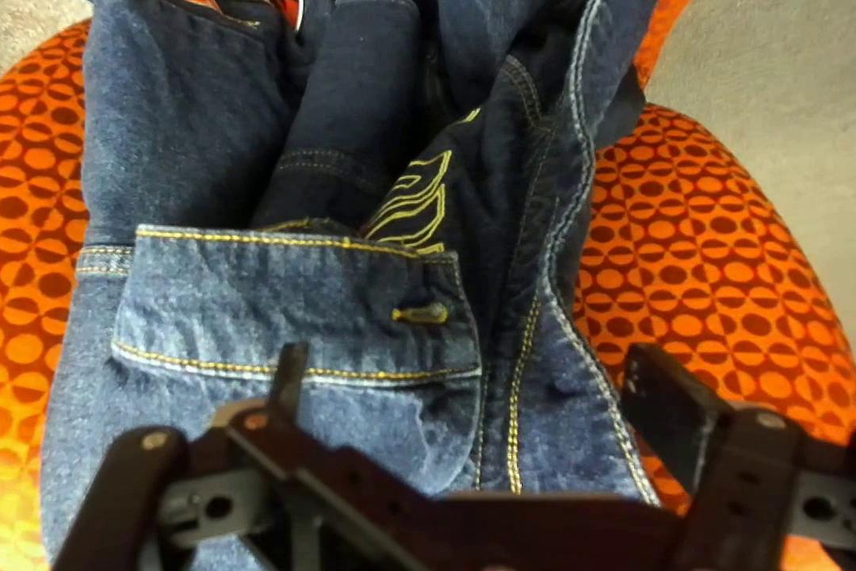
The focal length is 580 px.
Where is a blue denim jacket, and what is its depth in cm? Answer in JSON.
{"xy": [417, 284], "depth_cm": 18.7}
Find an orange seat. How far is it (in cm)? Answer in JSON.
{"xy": [699, 282], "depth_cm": 29.2}
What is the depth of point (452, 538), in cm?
7.6
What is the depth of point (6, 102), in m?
0.291
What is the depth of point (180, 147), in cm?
25.8
